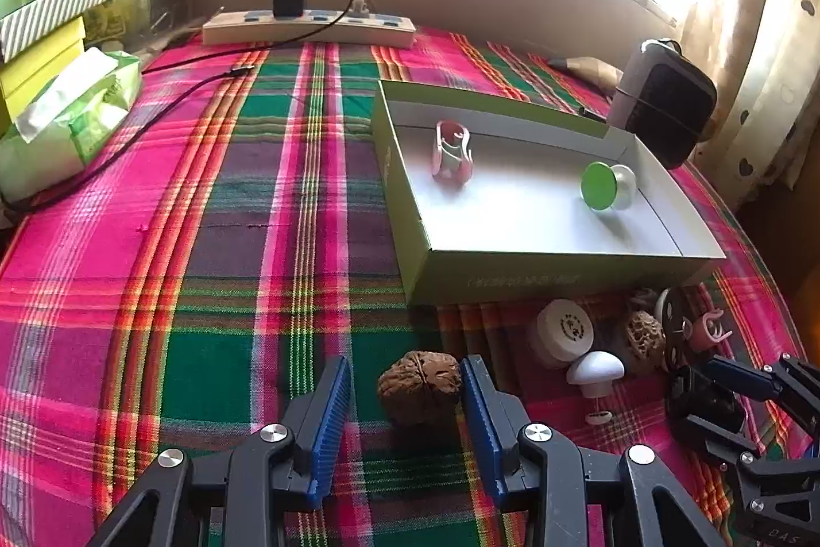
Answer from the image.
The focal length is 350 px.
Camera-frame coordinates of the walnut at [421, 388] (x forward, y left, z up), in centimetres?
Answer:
(10.6, -0.6, -3.5)
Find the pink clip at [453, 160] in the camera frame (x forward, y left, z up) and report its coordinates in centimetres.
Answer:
(19.9, -2.9, 6.8)
